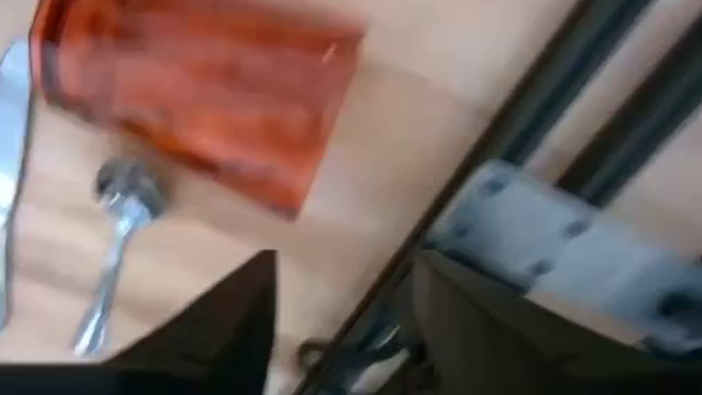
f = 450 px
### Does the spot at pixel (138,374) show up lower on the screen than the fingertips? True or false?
true

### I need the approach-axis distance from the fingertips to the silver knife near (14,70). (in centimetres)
about 14.3 cm

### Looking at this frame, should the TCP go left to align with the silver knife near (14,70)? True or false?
true

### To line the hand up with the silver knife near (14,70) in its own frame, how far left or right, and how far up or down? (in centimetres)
left 16.1 cm and up 3.2 cm

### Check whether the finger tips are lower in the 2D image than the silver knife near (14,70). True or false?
true

